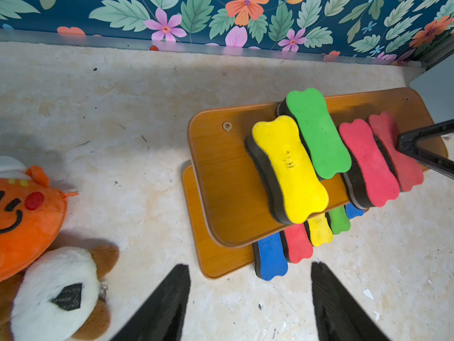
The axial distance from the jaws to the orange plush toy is 7.4 centimeters.
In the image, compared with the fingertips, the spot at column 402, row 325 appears lower.
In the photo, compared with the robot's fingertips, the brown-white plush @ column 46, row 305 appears lower.
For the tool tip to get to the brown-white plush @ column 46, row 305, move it 17.5 centimeters left, 9.7 centimeters down and 4.1 centimeters forward.
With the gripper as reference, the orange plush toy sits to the left.
